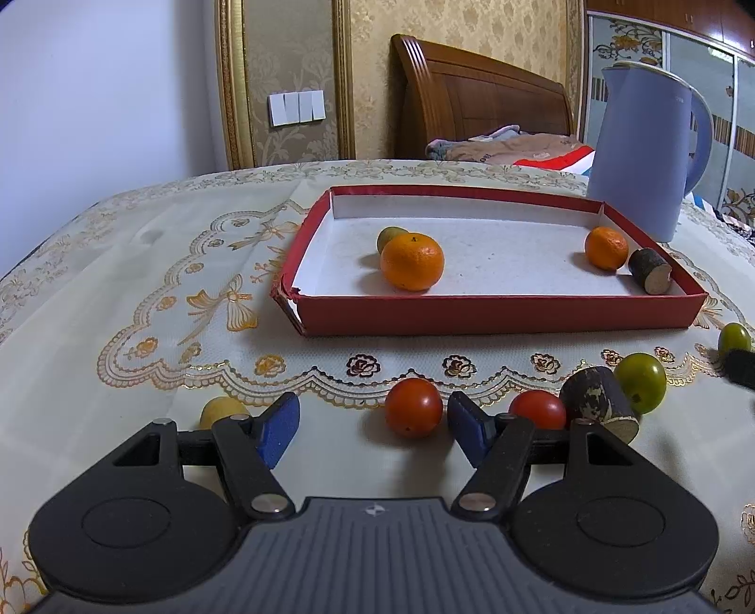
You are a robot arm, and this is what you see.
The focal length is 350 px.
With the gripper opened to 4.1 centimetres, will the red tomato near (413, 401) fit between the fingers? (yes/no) Yes
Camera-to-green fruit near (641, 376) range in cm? 14.6 centimetres
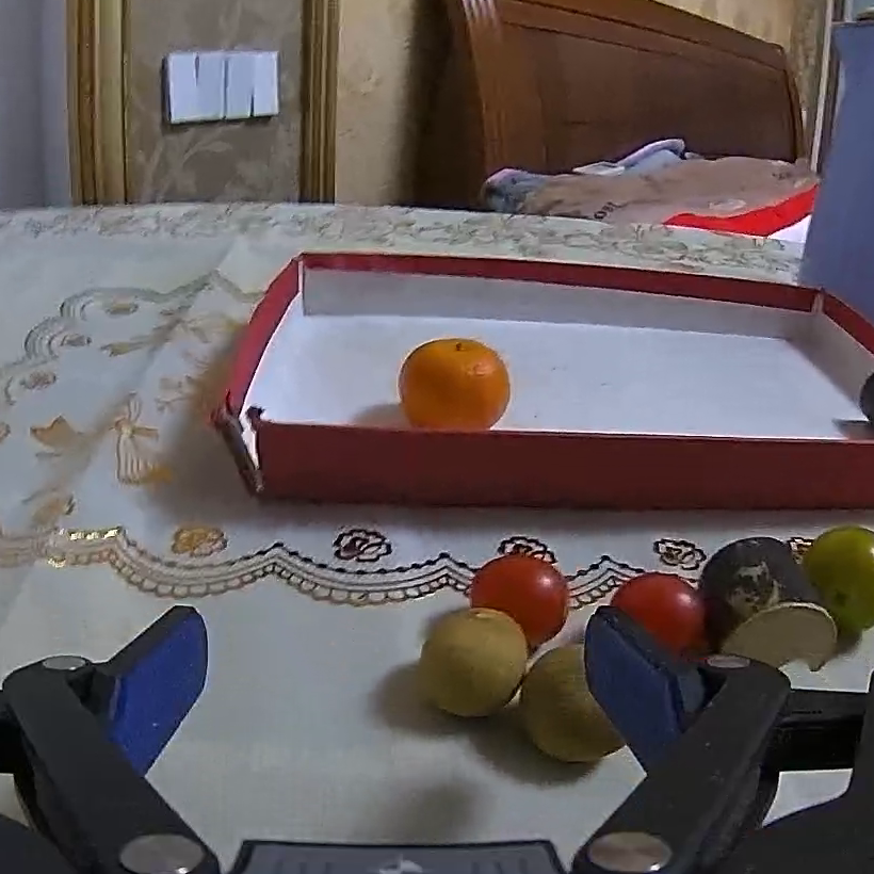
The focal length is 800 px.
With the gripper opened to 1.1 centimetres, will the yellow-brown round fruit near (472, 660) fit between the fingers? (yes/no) No
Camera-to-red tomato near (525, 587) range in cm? 21.3 centimetres
